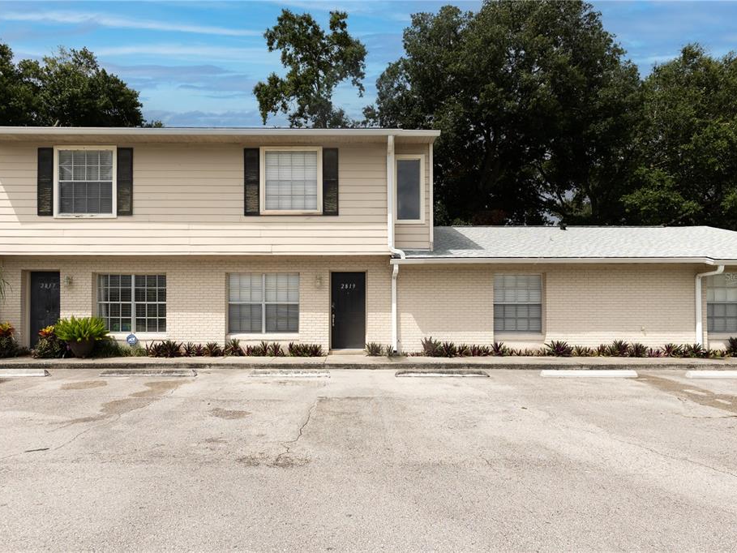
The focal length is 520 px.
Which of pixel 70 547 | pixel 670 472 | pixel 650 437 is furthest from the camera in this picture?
pixel 650 437

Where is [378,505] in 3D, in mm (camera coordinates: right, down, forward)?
(89, 2145, 4875)

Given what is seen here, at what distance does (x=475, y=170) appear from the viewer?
1260 inches

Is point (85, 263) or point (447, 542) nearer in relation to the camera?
point (447, 542)

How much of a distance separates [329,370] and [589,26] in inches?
1092

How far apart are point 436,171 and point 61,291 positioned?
22.6 m

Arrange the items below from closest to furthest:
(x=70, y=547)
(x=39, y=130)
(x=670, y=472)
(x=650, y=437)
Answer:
(x=70, y=547) < (x=670, y=472) < (x=650, y=437) < (x=39, y=130)

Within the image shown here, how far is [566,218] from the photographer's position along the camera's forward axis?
33.4 m

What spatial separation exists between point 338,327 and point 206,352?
143 inches

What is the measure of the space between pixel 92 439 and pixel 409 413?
4.59m

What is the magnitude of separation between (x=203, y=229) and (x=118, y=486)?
31.0 feet

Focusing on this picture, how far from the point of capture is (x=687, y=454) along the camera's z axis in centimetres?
646

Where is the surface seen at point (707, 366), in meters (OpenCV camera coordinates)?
(8.45, 2.23, 13.19)

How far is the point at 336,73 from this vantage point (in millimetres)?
33864

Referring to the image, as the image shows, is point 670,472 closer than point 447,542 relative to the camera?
No

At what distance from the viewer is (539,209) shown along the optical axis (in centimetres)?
3482

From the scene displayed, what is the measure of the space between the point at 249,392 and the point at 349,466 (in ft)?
14.8

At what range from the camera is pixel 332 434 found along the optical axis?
7.18 m

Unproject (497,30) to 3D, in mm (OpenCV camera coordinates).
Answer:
(6786, -12977, 27612)

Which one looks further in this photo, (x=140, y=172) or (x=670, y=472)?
(x=140, y=172)

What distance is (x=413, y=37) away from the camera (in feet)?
102

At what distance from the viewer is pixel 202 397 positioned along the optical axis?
31.0 feet

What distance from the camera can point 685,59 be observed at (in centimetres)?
3150
